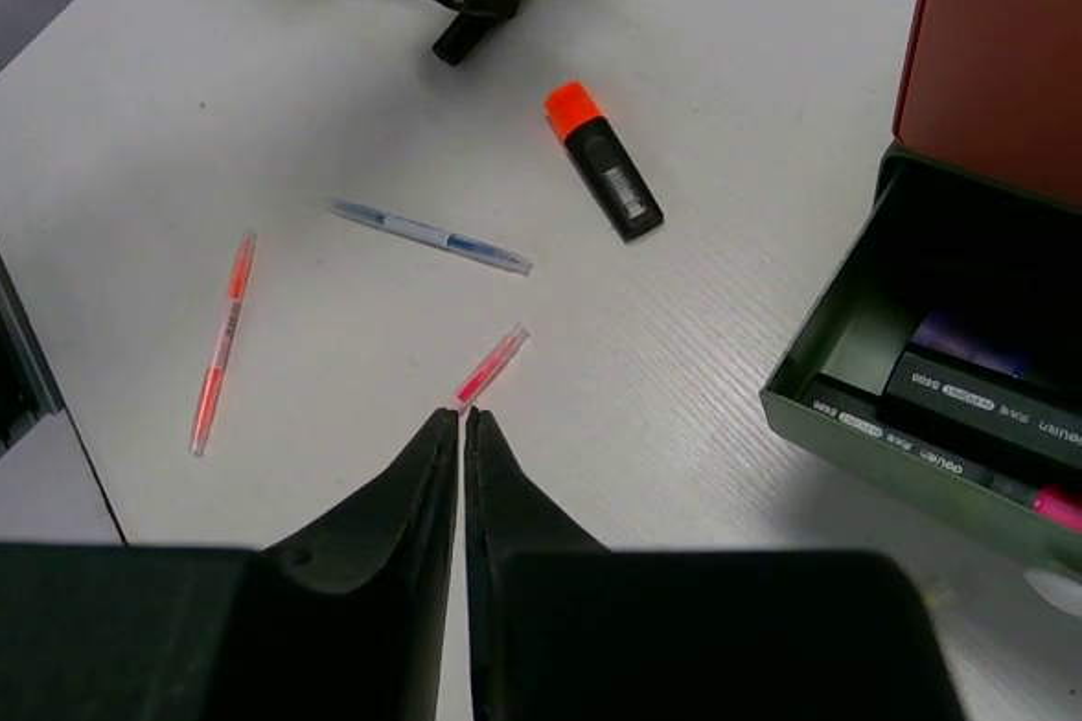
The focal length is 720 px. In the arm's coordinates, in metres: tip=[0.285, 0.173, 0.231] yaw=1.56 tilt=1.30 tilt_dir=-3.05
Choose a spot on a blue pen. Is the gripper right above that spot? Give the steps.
Blue pen: at (429, 236)
Spot straight below the gripper: (636, 552)
Error right in the image ≈ -0.109 m
Error up in the image ≈ 0.187 m
Image right, in the arm's axes = (cos(yaw), sin(yaw)) = (cos(1.56), sin(1.56)) = (0.011, 1.000)
Image up, in the arm's axes = (-sin(yaw), cos(yaw)) = (-1.000, 0.011)
Move = error right * image right + error up * image up = -0.109 * (0.011, 1.000) + 0.187 * (-1.000, 0.011) = (-0.188, -0.107) m
Goal = tip + move = (0.285, 0.173) + (-0.188, -0.107) = (0.097, 0.066) m
Distance to move = sqrt((-0.188)^2 + (-0.107)^2) = 0.216 m
Lined up (within 0.02 m)? 0.216 >= 0.02, so no
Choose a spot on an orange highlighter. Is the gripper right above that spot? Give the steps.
Orange highlighter: at (606, 164)
Spot straight below the gripper: (636, 552)
Error right in the image ≈ 0.002 m
Error up in the image ≈ 0.204 m
Image right, in the arm's axes = (cos(yaw), sin(yaw)) = (cos(1.56), sin(1.56)) = (0.011, 1.000)
Image up, in the arm's axes = (-sin(yaw), cos(yaw)) = (-1.000, 0.011)
Move = error right * image right + error up * image up = 0.002 * (0.011, 1.000) + 0.204 * (-1.000, 0.011) = (-0.204, 0.004) m
Goal = tip + move = (0.285, 0.173) + (-0.204, 0.004) = (0.081, 0.177) m
Distance to move = sqrt((-0.204)^2 + 0.004^2) = 0.204 m
Lined up (within 0.02 m)? 0.204 >= 0.02, so no
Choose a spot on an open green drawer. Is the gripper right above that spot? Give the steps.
Open green drawer: at (843, 324)
Spot straight below the gripper: (636, 552)
Error right in the image ≈ 0.093 m
Error up in the image ≈ 0.064 m
Image right, in the arm's axes = (cos(yaw), sin(yaw)) = (cos(1.56), sin(1.56)) = (0.011, 1.000)
Image up, in the arm's axes = (-sin(yaw), cos(yaw)) = (-1.000, 0.011)
Move = error right * image right + error up * image up = 0.093 * (0.011, 1.000) + 0.064 * (-1.000, 0.011) = (-0.063, 0.094) m
Goal = tip + move = (0.285, 0.173) + (-0.063, 0.094) = (0.222, 0.267) m
Distance to move = sqrt((-0.063)^2 + 0.094^2) = 0.113 m
Lined up (within 0.02 m)? 0.113 >= 0.02, so no
